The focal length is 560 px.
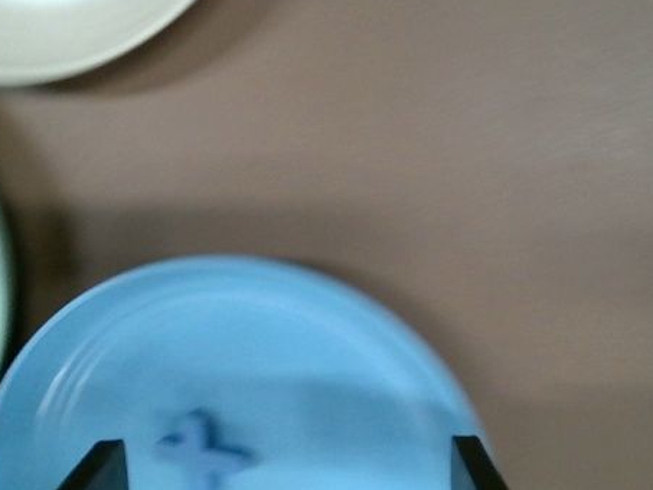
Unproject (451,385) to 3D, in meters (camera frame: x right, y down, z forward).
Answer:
(0.048, 0.054, 0.213)

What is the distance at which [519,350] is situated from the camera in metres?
0.219

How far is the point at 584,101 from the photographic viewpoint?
0.206 metres

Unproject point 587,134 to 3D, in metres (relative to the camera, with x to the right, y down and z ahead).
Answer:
(0.098, -0.041, 0.207)

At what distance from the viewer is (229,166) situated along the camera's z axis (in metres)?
0.224

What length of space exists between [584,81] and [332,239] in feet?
0.367

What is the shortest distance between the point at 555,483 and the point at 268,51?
0.207 m

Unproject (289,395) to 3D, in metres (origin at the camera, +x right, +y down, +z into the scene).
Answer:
(-0.015, 0.061, 0.226)

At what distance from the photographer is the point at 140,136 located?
0.746 ft

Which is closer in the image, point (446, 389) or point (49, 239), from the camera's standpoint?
point (446, 389)

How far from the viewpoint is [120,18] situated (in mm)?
220

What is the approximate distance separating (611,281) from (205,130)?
169 mm

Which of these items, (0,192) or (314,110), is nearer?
(314,110)

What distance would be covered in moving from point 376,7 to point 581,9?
7.5 centimetres

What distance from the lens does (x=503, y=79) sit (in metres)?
0.209

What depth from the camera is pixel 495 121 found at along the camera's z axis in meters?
0.211

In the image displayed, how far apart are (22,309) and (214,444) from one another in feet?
0.337

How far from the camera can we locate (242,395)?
22.8 cm

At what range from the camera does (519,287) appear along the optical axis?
0.710 ft

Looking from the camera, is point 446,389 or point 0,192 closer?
point 446,389
